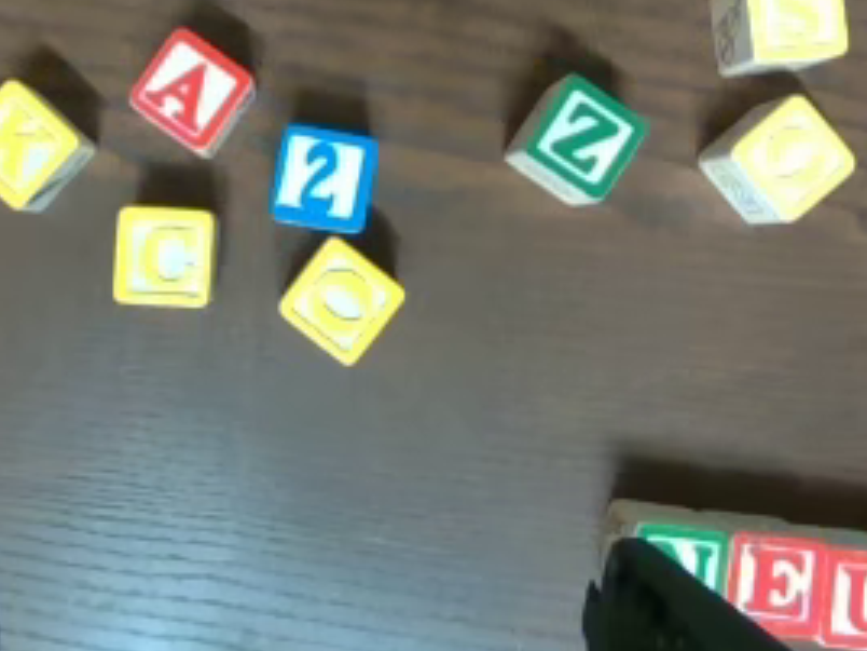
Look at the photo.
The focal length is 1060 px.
The green-edged cube located at column 580, row 134 stays put; if you carried the yellow-faced cube located at column 344, row 296 there, would you move it right or left across the image?
right
On the screen, to get to the green-edged cube located at column 580, row 134, which vertical direction does the yellow-faced cube located at column 344, row 296 need to take?
up
Would the green-edged cube located at column 580, row 134 turn out too wide for fingers spreading to 0.015 m? (Y/N)
Y
Check this for me: is the yellow-faced cube located at column 344, row 296 narrower than 0.01 m? (Y/N)
N
